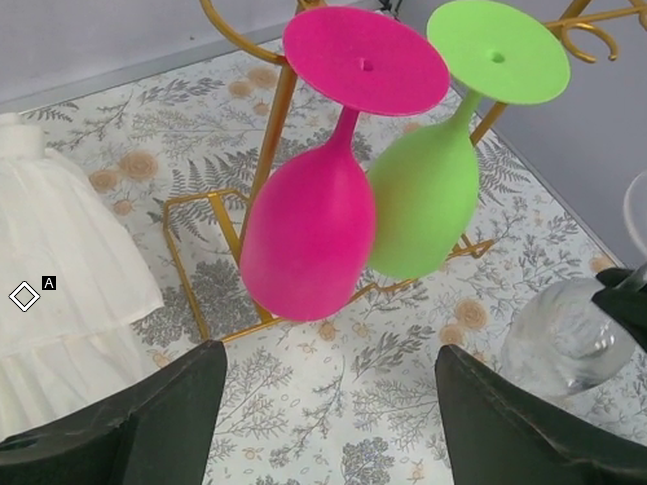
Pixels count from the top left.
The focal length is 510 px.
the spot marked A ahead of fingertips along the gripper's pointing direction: 7.1 in
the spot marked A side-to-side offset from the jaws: Left by 10.1 in
